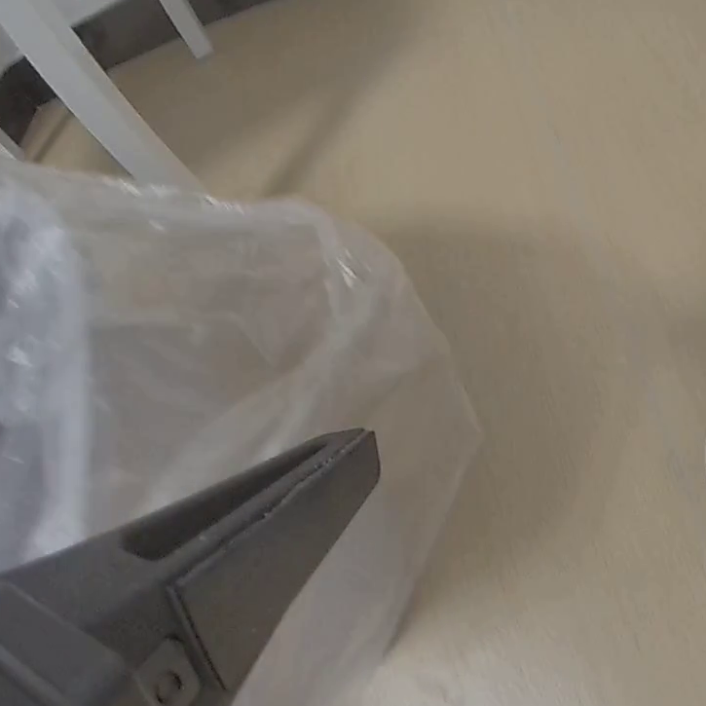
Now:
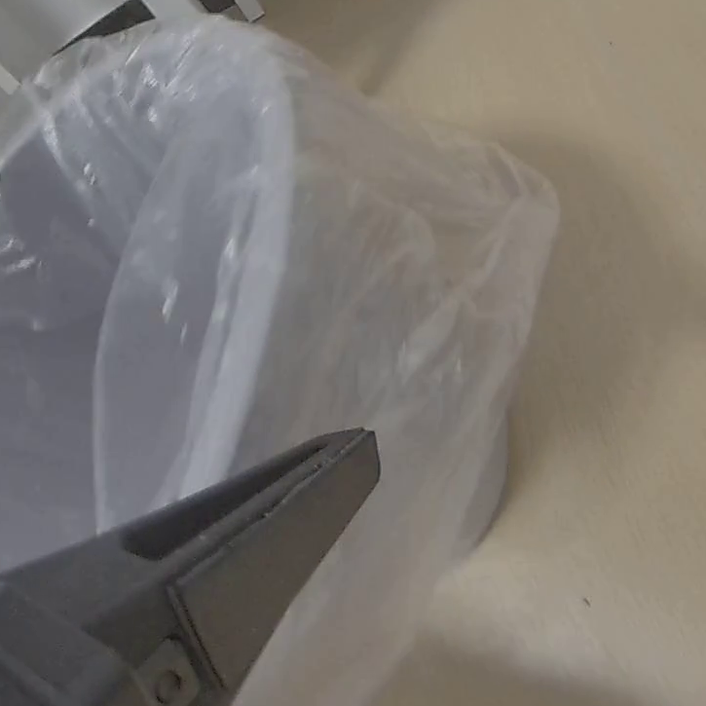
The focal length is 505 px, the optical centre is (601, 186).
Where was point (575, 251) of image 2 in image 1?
[492, 379]
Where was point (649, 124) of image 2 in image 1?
[586, 237]
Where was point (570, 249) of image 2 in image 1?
[487, 376]
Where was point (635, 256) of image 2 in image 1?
[554, 392]
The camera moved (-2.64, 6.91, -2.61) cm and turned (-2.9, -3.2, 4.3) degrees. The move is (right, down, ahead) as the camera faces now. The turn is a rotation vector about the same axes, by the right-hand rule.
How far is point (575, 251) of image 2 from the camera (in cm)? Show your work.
Match in image 1: (492, 379)
Lens distortion: too large to triangulate
Estimated depth ≈ 35.2 cm
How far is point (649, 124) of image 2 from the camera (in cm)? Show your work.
Match in image 1: (586, 237)
Lens distortion: small
Corrected for the turn = (586, 237) rotated by (2.9, 3.2, -4.3) degrees = (617, 211)
Shift in y = 211 - 124 = 87 px
Pixels from centre = 211 - 186 = 25 px
Depth = (focal length × move down - pixels from centre × move ahead) / shift = (505 × 6.91 - 25 × (-2.61)) / 87 = (3489.55 - (-65.25)) / 87 = 3554.8 / 87 = 40.9 cm
